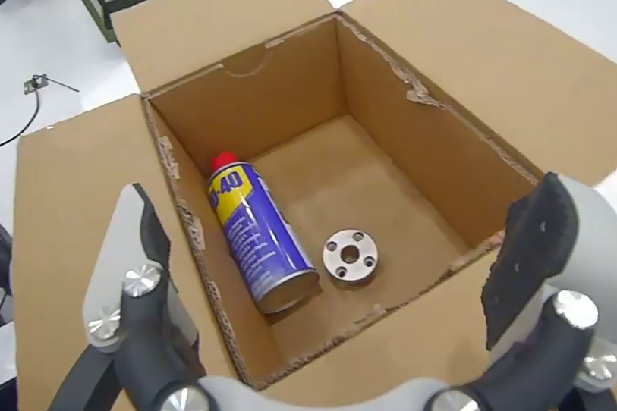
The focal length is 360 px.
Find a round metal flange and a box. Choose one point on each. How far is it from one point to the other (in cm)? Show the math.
Round metal flange: pixel (350, 255), depth: about 38.5 cm
Box: pixel (398, 122), depth: about 40.1 cm
Difference across the image: about 15.4 cm
Depth difference = 40.1 - 38.5 = 1.6 cm
Straight-line distance = sqrt(difference across the image^2 + depth difference^2) = sqrt(15.4^2 + 1.6^2) = 15.5 cm
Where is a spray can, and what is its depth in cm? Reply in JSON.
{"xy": [279, 274], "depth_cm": 32.7}
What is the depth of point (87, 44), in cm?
186.7
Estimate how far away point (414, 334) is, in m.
0.201
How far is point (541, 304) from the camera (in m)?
0.070
